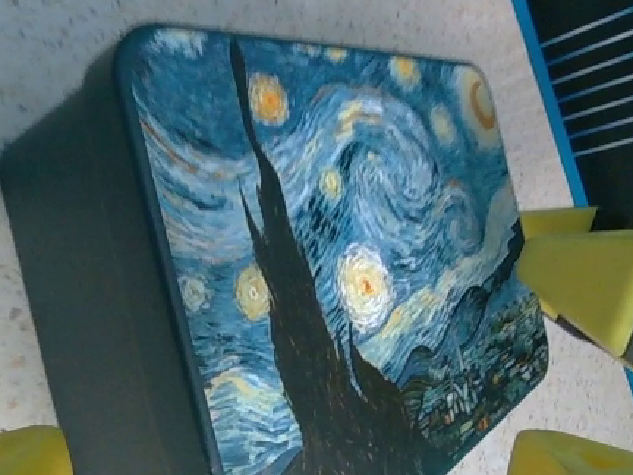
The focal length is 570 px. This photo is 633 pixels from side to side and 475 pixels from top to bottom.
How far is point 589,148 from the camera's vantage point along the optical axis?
0.568 metres

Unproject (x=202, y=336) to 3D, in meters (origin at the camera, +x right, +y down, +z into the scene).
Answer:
(-0.023, 0.020, 0.112)

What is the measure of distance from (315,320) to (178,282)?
0.040 metres

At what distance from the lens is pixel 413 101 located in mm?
189

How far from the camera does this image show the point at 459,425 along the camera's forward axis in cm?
17.6

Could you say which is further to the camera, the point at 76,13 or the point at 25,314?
the point at 76,13

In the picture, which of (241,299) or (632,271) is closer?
(241,299)

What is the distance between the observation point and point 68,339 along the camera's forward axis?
0.143 meters

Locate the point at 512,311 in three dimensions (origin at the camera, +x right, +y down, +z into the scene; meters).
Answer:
(0.073, 0.028, 0.217)

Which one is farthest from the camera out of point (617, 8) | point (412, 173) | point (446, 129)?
point (617, 8)

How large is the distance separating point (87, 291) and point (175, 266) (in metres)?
0.035

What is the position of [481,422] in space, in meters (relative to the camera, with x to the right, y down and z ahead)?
(0.053, 0.060, 0.186)

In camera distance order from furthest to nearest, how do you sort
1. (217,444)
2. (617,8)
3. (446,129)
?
(617,8)
(446,129)
(217,444)

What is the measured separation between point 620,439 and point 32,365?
0.514m

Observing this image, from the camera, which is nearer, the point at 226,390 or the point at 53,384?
the point at 226,390

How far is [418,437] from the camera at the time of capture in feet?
0.523

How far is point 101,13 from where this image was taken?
19.5 cm

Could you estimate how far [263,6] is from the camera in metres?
0.260

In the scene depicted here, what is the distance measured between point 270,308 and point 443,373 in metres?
0.072

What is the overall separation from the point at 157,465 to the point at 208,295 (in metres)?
0.041

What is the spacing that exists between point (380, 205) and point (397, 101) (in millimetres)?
38

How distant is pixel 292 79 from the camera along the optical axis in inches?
5.72

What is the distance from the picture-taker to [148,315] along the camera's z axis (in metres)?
0.113
